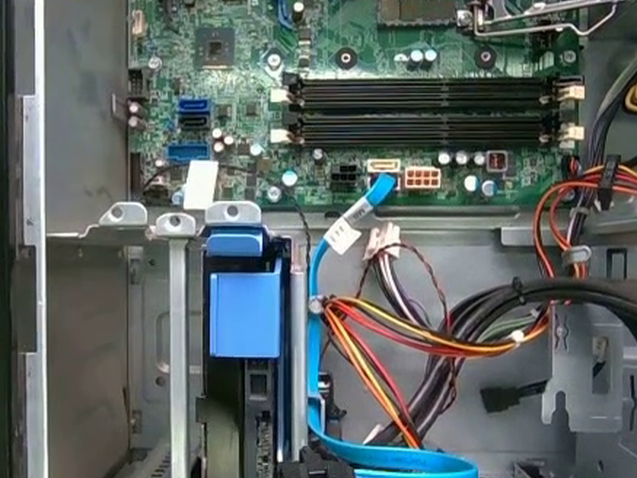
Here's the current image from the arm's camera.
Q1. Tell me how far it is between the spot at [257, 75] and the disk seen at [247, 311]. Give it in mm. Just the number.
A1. 181

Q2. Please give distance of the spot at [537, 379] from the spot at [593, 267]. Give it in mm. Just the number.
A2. 75

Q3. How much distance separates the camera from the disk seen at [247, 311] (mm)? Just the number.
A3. 176

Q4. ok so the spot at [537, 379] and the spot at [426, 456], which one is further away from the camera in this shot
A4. spot at [537, 379]

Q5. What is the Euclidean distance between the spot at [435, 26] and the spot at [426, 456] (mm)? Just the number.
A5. 223

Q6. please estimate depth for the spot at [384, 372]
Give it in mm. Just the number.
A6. 261

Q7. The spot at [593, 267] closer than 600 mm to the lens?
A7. yes

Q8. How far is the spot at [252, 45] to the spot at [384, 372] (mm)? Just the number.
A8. 188

